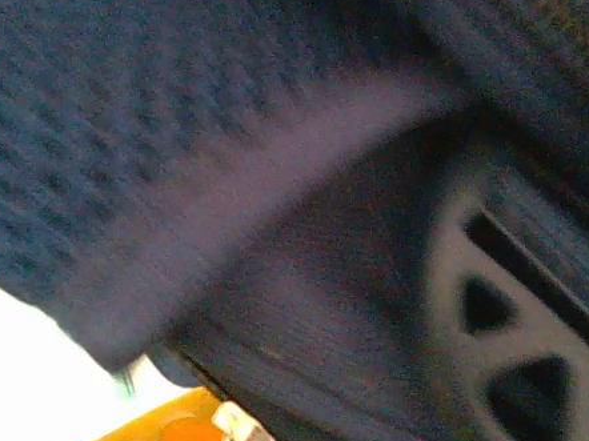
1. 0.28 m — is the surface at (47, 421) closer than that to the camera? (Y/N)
Y
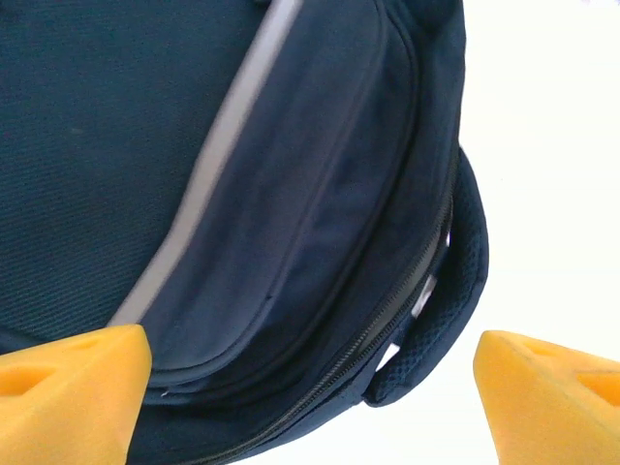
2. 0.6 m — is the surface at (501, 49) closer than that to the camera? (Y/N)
Y
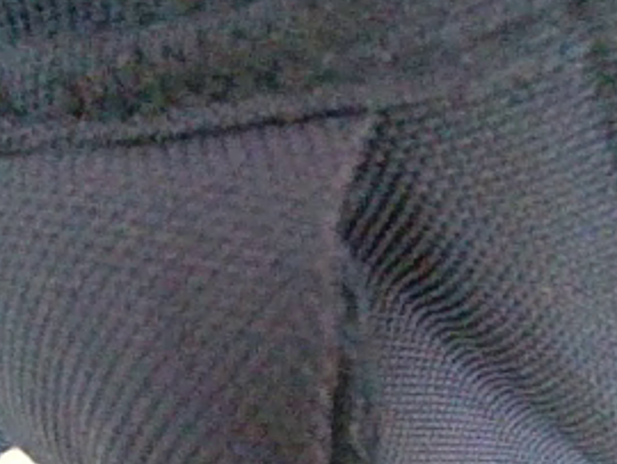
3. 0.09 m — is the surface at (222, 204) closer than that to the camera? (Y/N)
Y
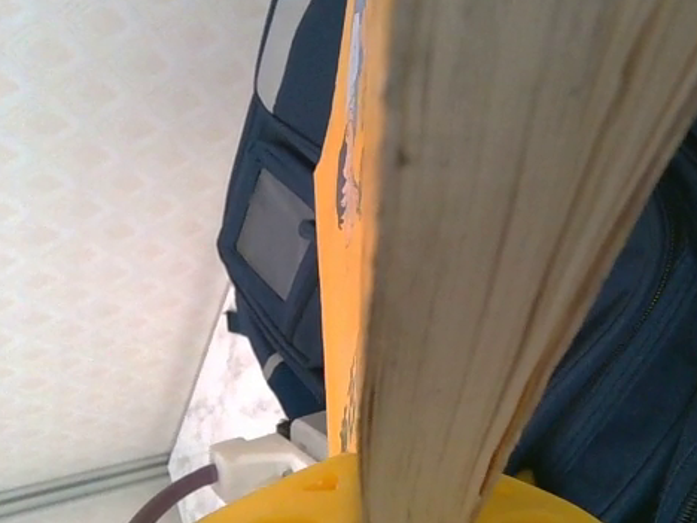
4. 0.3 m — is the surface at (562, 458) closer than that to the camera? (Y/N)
Y
